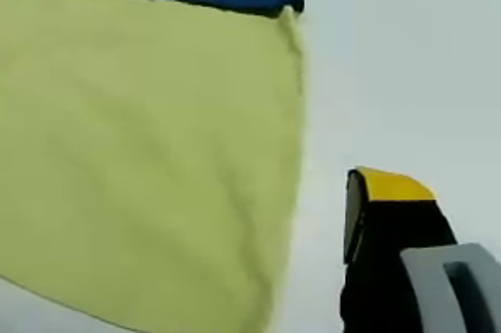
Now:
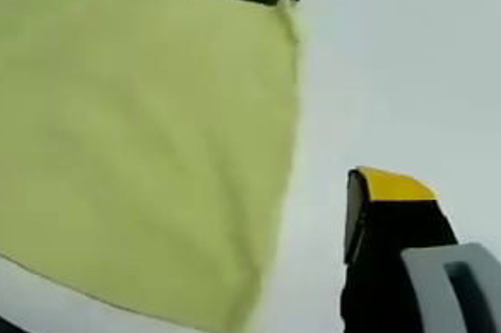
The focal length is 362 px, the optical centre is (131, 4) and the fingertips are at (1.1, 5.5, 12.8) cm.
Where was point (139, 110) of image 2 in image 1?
[141, 126]
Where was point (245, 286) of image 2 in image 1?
[257, 300]
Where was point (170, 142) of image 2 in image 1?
[172, 156]
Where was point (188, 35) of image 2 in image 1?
[190, 49]
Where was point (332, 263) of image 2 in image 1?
[333, 265]
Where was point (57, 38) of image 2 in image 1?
[56, 54]
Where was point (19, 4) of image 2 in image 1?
[16, 18]
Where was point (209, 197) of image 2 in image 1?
[216, 211]
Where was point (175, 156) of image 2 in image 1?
[177, 170]
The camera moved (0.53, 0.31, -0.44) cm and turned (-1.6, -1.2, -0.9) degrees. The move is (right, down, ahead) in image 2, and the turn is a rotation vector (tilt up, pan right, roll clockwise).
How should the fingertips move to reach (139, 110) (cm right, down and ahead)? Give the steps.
Same point in image 1: (141, 126)
Lens distortion: small
Corrected for the turn = (141, 126) rotated by (1.6, 1.2, 0.9) degrees = (147, 115)
Parallax in x = 147 − 139 = 8 px, too small to triangulate
Estimated depth ≈ 23.1 cm
Right of the camera = (x − centre x) × depth ÷ focal length = (139 − 131) × 23.1 ÷ 362 = 0.5 cm
Down from the camera = (y − centre y) × depth ÷ focal length = (110 − 4) × 23.1 ÷ 362 = 6.8 cm
From the fingertips = (right, down, depth) − fingertips = (0.5, 6.8, 23.1) − (1.1, 5.5, 12.8) = (-0.6, 1.3, 10.3) cm
Would closing now pinch that exact spot? no
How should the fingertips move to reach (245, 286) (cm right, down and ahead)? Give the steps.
Same point in image 1: (257, 300)
Lens distortion: too large to triangulate
Estimated depth ≈ 13.9 cm
Right of the camera ≈ 6.0 cm
Down from the camera ≈ 14.7 cm
From the fingertips = (right, down, depth) − fingertips = (6.0, 14.7, 13.9) − (1.1, 5.5, 12.8) = (4.9, 9.2, 1.1) cm
Would closing now pinch that exact spot? no
